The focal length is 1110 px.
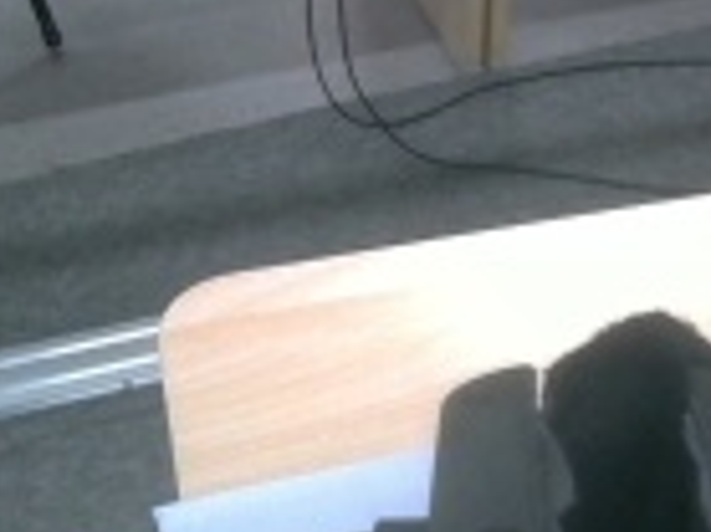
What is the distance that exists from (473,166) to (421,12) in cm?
36.0

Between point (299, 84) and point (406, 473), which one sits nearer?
point (406, 473)

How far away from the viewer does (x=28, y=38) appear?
5.458 ft

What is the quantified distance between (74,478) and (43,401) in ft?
0.336

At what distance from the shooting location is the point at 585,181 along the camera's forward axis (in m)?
1.402

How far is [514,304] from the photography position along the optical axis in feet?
1.155

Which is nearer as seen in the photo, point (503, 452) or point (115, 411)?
point (503, 452)

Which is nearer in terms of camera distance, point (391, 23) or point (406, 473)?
point (406, 473)

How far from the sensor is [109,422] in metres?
1.151

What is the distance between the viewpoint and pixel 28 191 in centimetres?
142.0

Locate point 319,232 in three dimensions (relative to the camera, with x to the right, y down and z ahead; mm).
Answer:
(-38, -37, 1346)

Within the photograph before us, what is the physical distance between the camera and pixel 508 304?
352 millimetres

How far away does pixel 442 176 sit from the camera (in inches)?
55.69

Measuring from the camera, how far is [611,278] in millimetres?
358

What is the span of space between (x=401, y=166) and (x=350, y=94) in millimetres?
165

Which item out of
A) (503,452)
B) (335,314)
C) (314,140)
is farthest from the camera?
(314,140)

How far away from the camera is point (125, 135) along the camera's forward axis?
1494 mm

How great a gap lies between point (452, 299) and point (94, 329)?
0.940 meters

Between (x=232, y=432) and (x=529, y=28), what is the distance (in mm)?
1425

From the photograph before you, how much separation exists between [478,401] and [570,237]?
0.275m

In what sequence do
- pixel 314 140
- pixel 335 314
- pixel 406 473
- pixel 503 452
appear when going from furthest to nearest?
pixel 314 140 → pixel 335 314 → pixel 406 473 → pixel 503 452

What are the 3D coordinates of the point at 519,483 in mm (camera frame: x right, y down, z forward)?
(13, 17, 86)

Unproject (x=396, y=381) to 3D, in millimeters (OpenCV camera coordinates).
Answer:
(13, 35, 330)
